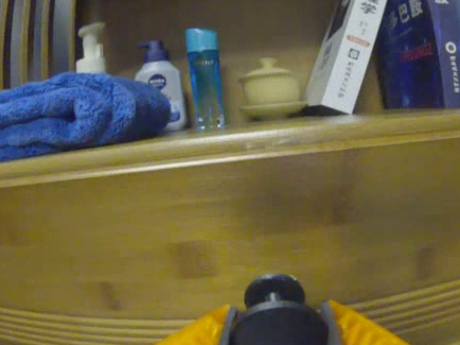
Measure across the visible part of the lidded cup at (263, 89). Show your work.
True size ~ 6.8 cm
Edge pixels: (241, 95), (298, 82)
Size in the image = sqrt((298 - 241)**2 + (95 - 82)**2) = 58 px
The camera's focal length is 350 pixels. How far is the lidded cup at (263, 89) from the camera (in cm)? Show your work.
Distance = focal length * true size / size in the image = 350 * 6.8 / 58 = 41.0 cm
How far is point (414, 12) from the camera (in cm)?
32.5
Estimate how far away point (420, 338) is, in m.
0.17
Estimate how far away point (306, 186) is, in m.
0.15
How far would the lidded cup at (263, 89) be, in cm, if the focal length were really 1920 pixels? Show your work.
Distance = focal length * true size / size in the image = 1920 * 6.8 / 58 = 225.1 cm
